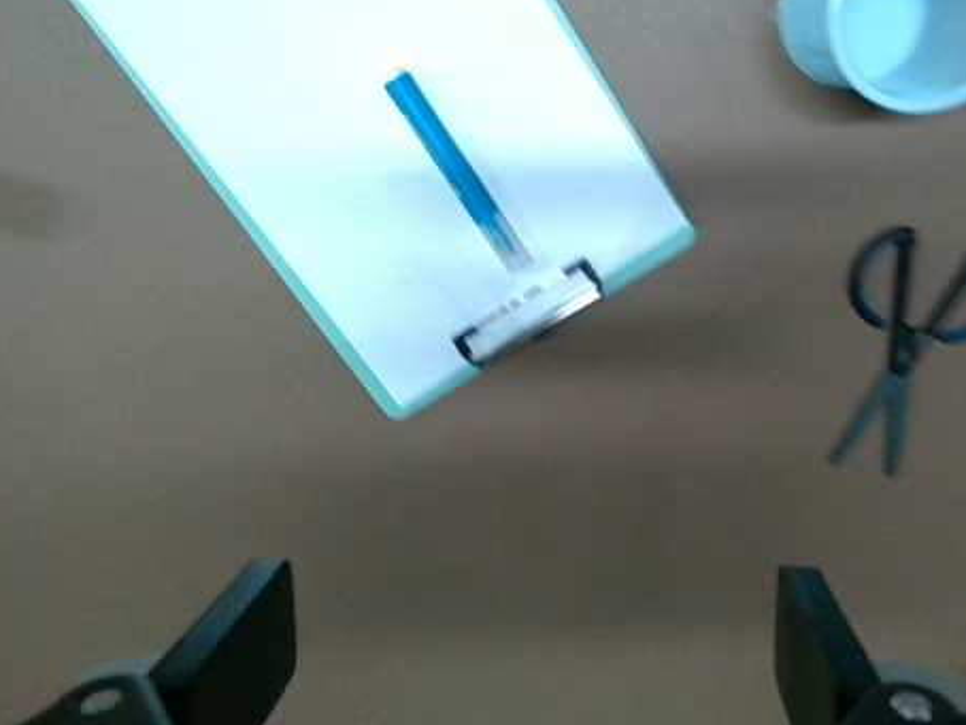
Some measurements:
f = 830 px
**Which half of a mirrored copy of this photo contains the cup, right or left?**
left

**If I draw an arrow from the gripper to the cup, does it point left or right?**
right

